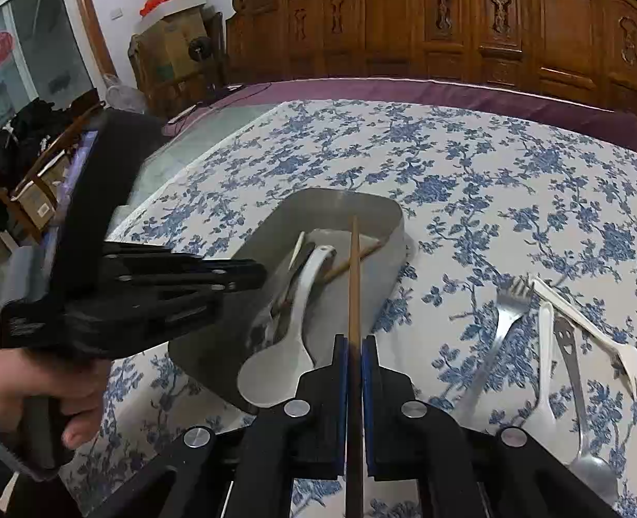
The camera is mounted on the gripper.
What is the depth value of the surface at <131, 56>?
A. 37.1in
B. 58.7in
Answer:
B.
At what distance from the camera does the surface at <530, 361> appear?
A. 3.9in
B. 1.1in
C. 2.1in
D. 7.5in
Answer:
D.
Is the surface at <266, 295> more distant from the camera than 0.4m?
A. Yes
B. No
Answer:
B.
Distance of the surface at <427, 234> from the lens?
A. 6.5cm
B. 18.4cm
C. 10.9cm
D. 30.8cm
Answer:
D.
